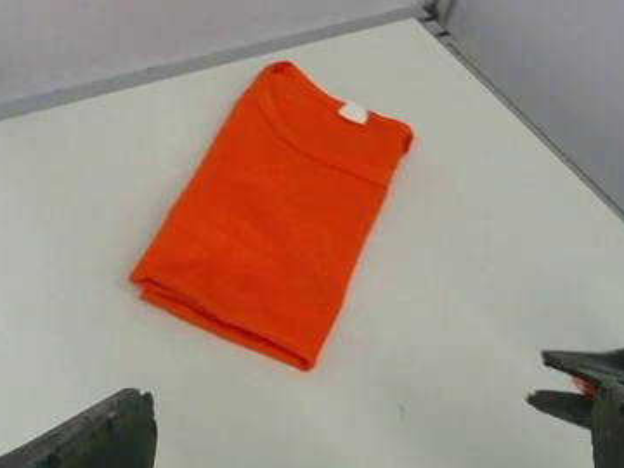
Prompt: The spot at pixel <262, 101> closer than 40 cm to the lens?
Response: No

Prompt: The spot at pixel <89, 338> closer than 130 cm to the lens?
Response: Yes

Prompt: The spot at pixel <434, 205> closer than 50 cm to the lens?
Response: No

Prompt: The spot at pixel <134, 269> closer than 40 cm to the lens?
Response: No

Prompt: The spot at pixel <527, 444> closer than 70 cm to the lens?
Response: Yes

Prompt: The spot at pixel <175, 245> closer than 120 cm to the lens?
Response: Yes

